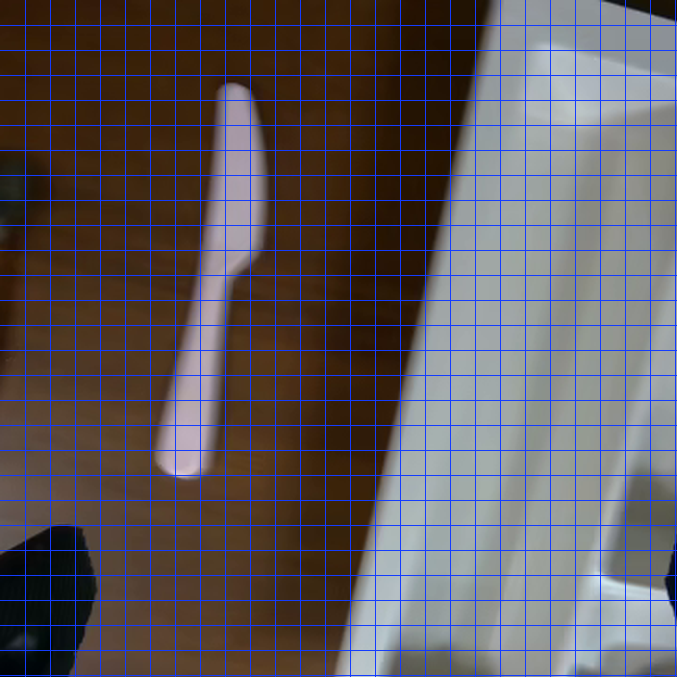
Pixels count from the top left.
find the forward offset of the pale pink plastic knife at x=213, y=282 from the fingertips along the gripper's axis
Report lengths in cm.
18.5
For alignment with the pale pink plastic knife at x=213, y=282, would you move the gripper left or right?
left
